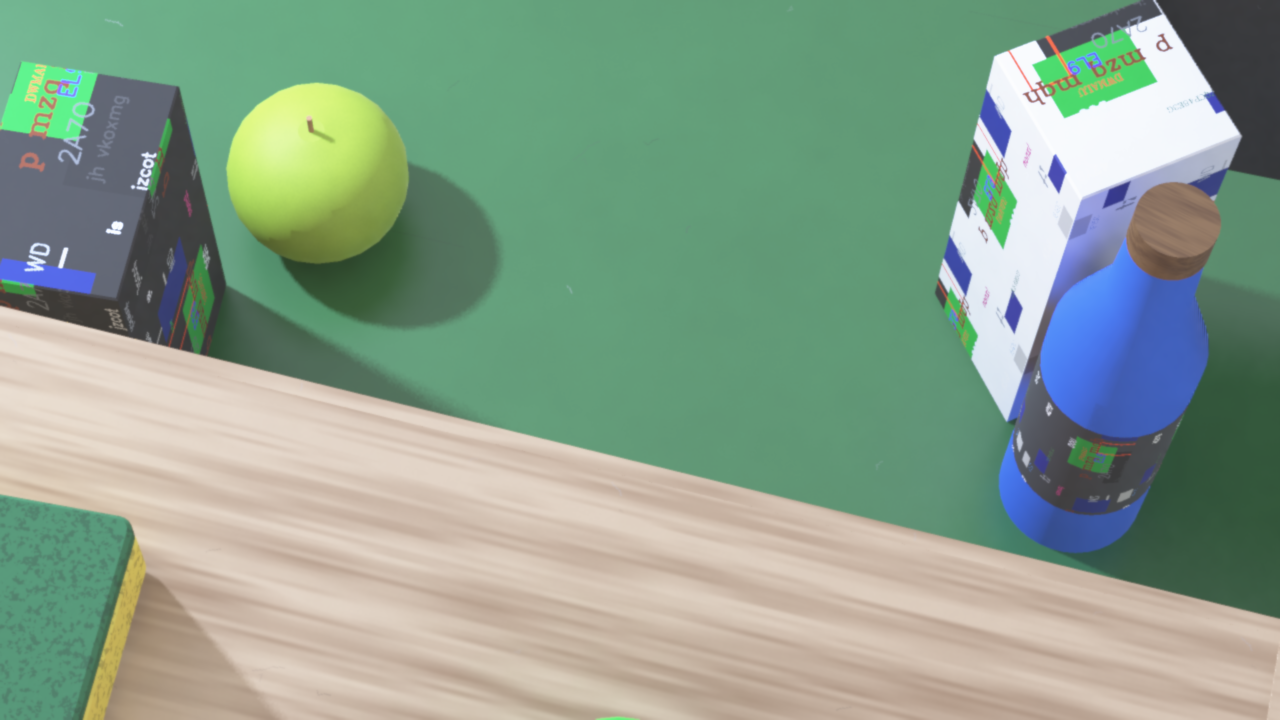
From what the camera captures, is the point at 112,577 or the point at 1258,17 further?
the point at 1258,17

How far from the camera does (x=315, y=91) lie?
116.8 cm

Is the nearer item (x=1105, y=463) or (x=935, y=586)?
(x=935, y=586)

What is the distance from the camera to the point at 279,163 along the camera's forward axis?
3.772 ft

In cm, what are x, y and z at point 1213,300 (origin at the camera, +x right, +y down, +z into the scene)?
(25.0, -2.6, 120.8)

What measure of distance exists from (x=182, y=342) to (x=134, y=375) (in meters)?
0.51

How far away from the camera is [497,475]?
2.036 ft

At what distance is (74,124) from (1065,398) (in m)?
0.39

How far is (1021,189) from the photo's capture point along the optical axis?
1059 millimetres

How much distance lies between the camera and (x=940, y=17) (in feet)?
4.17

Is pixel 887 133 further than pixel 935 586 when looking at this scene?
Yes

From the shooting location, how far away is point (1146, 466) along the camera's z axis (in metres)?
1.08

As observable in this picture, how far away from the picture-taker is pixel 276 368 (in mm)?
1183

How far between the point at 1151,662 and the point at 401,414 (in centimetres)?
17.5

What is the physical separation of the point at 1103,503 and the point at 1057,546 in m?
0.05

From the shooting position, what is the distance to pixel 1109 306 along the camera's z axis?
100.5 cm

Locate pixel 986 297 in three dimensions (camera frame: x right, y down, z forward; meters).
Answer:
(0.143, -0.026, 1.144)
